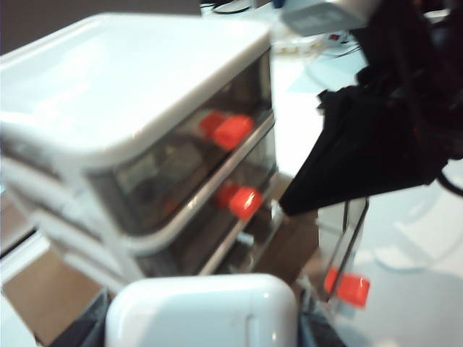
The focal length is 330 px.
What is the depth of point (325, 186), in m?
0.20
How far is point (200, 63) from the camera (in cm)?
16.1
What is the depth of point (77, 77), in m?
0.17
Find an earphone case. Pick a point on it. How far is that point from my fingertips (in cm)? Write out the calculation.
Where the fingertips would meet: pixel (205, 305), depth ≈ 9.5 cm
Earphone case: pixel (203, 313), depth ≈ 8.6 cm
Ahead = object depth - fingertip depth = 8.6 - 9.5 = -0.9 cm
Right of the fingertips ≈ 0.0 cm
Down from the fingertips ≈ -0.2 cm
Distance = √(ahead² + right² + down²) = √((-0.9)² + 0.0² + (-0.2)²) = 0.9 cm
